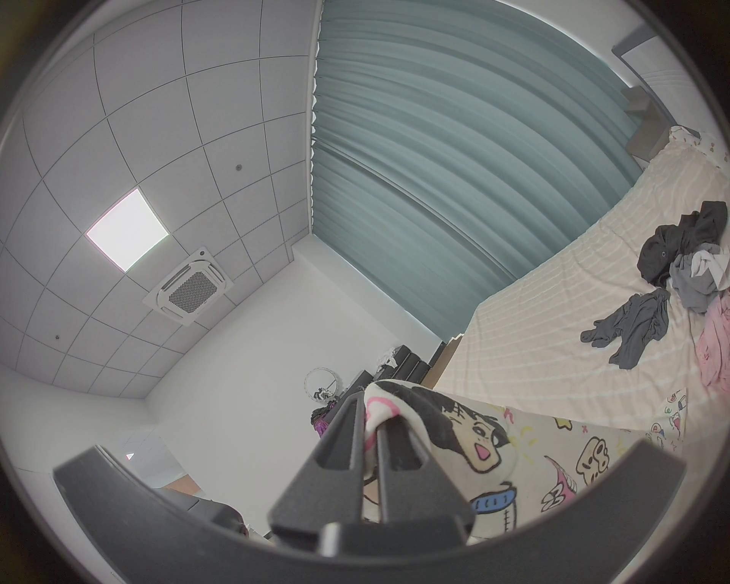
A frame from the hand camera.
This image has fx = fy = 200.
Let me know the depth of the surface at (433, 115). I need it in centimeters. 107.0 centimeters.
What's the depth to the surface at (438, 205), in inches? 61.9 inches.
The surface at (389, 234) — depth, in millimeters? 2208 millimeters.
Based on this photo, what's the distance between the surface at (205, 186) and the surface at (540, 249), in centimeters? 288.5 centimeters.
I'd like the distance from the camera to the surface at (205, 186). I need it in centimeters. 136.2 centimeters.
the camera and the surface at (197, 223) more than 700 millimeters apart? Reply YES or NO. YES.
